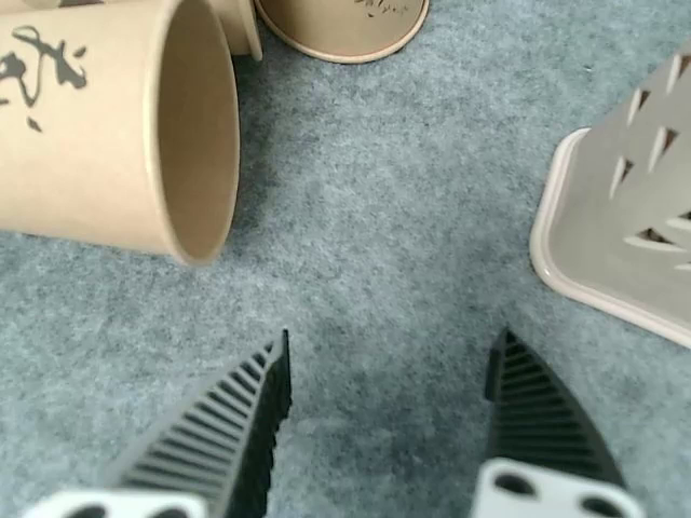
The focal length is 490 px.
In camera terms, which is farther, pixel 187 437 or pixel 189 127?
pixel 189 127

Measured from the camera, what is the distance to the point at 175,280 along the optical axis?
0.196 metres

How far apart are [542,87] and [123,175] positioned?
0.573 ft

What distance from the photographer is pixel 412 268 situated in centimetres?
19.3

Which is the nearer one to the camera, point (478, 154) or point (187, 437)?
point (187, 437)

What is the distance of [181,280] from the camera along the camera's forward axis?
196 mm

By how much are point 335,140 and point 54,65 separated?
0.364ft

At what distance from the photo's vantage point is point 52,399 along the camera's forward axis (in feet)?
0.611

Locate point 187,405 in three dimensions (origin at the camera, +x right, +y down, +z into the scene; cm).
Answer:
(-2.9, 3.0, 9.7)

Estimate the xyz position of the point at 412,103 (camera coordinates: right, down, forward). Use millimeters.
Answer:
(33, -64, 212)

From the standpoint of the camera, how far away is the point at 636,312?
181mm

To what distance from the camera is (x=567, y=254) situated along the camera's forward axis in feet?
0.609

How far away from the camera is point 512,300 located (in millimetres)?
189

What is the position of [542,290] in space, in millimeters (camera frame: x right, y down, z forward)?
(80, 15, 190)

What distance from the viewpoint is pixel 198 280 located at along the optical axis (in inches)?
7.70

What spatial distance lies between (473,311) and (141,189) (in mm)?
126

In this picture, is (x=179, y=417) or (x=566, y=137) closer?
(x=179, y=417)

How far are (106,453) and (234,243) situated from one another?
90mm

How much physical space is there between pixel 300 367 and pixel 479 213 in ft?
0.307

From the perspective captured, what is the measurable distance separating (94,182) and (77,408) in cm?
10.3

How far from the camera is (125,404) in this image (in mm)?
184
